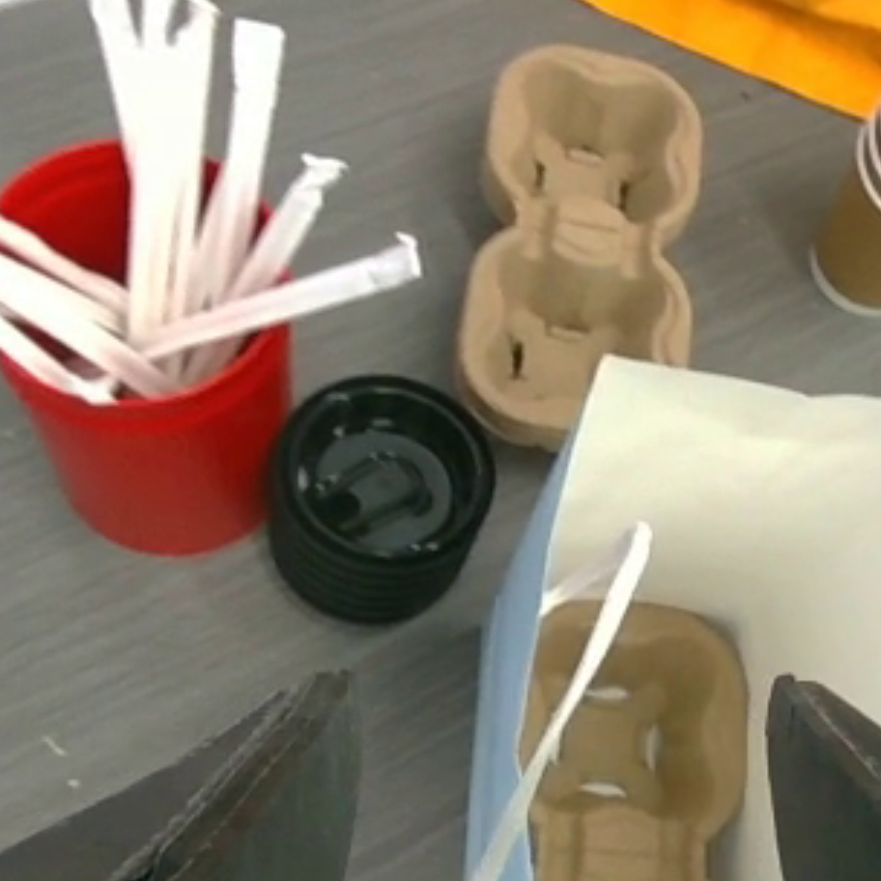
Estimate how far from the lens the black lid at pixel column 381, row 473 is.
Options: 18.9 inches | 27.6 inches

18.9 inches

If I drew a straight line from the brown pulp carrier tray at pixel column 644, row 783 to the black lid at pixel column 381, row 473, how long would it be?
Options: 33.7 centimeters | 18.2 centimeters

18.2 centimeters

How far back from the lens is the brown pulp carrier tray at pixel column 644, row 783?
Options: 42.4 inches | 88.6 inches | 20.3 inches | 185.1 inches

20.3 inches

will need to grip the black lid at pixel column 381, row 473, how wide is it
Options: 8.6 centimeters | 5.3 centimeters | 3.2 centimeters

8.6 centimeters

